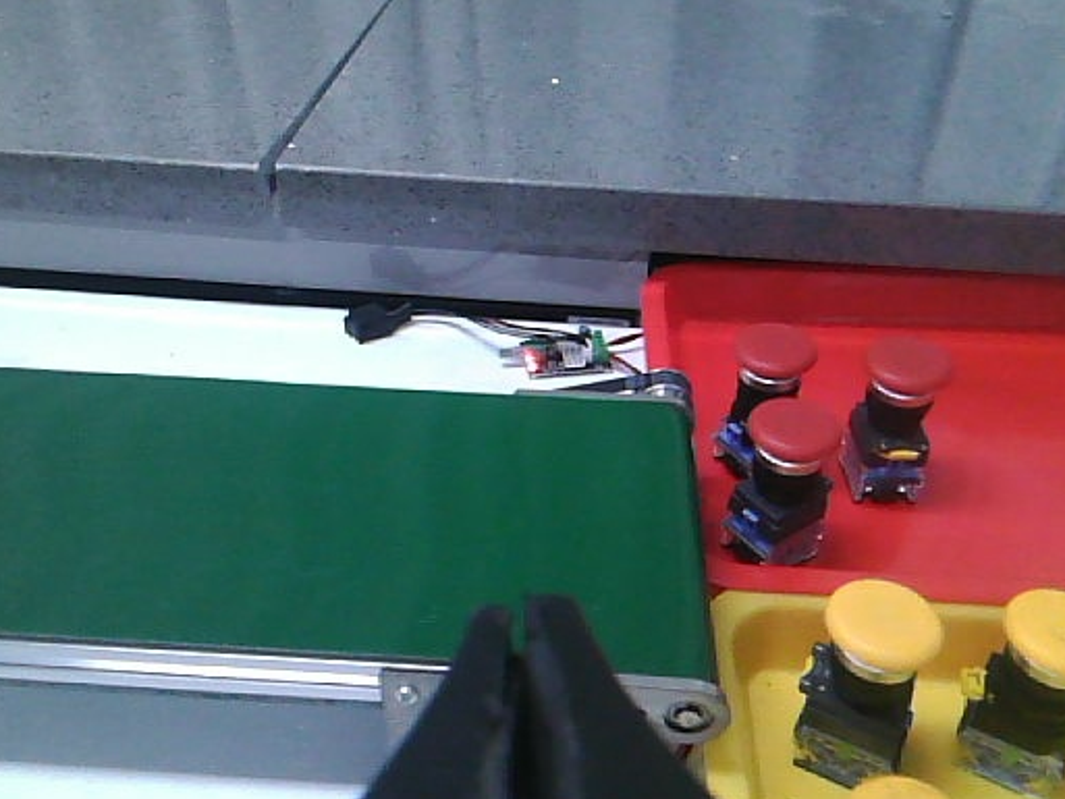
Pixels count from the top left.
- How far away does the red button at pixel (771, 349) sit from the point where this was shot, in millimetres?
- 464 mm.
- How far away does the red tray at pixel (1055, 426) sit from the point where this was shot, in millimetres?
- 535 mm.
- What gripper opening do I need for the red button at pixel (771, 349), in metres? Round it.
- 0.03 m.
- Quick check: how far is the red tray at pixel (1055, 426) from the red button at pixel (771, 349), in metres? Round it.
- 0.18 m.
